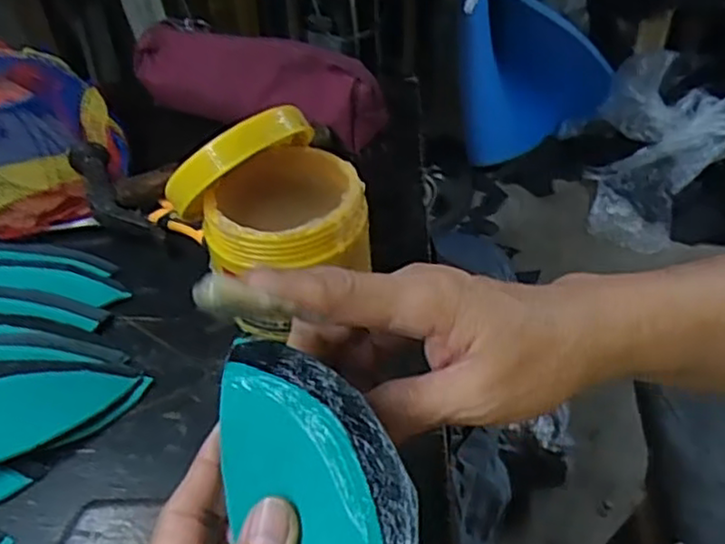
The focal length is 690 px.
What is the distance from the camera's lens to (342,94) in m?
0.56

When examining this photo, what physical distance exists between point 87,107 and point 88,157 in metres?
0.06

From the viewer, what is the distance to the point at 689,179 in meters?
1.55

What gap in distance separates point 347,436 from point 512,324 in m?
0.08

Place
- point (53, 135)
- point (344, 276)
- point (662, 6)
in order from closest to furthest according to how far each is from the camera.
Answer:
point (344, 276), point (53, 135), point (662, 6)

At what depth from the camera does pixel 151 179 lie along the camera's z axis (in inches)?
19.95

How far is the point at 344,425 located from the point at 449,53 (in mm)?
1619

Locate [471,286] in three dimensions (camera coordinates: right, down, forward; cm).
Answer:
(4.3, 0.5, 27.1)

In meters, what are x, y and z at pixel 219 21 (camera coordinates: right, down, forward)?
(-0.464, -0.815, 2.256)

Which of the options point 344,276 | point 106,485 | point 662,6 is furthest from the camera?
point 662,6

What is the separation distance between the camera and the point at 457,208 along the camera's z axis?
67.94 inches

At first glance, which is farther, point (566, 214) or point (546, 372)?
point (566, 214)

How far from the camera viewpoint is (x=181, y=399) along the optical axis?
0.40 metres

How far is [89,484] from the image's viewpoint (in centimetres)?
36.5

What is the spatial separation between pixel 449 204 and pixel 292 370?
1.53m

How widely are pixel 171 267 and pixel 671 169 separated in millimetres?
1358

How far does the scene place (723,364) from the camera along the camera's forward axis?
0.995 feet

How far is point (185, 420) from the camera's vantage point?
39.0 cm

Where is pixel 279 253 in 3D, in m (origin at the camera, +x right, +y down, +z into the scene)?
(-0.045, -0.010, 0.372)

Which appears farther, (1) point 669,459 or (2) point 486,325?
(1) point 669,459

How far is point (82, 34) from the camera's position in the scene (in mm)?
2060

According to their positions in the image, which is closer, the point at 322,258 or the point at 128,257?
the point at 322,258

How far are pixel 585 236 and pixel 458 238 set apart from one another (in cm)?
36.5
